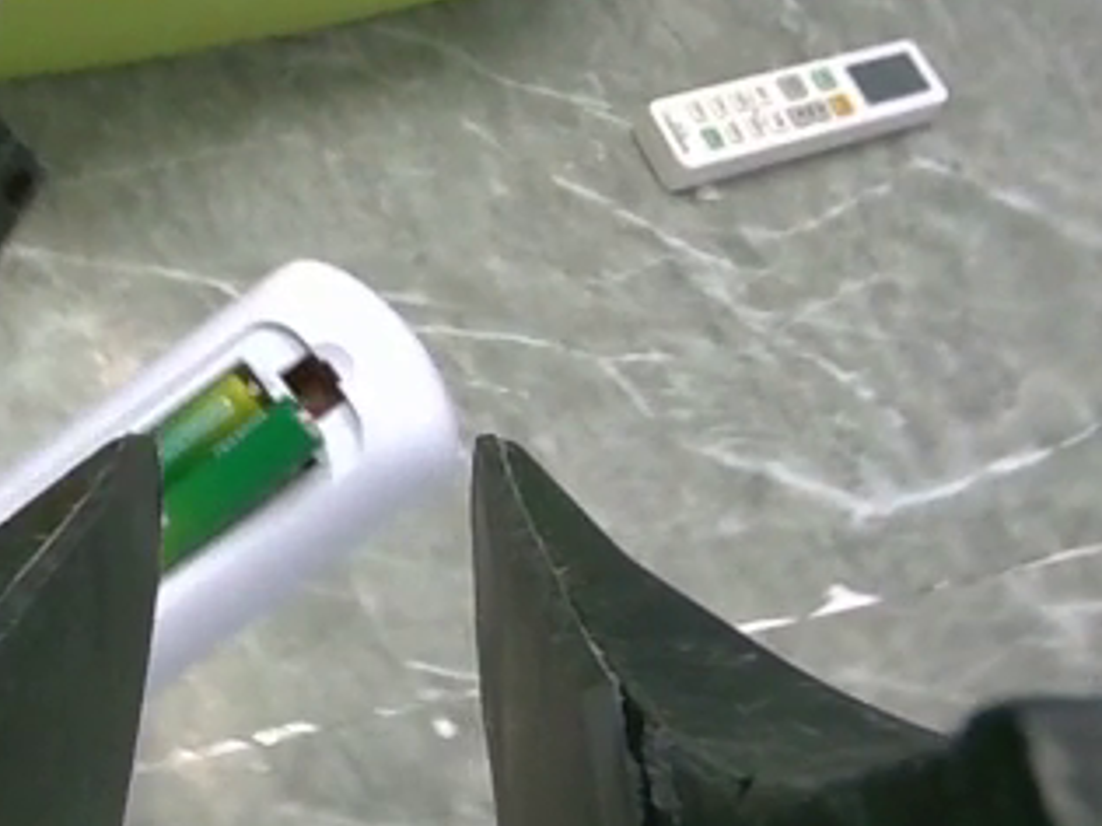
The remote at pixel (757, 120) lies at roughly 22.9 in from the camera.
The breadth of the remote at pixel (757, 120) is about 1.5 in.
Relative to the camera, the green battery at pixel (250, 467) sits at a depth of 8.4 in.
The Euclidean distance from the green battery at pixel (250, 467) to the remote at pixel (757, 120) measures 16.7 in.
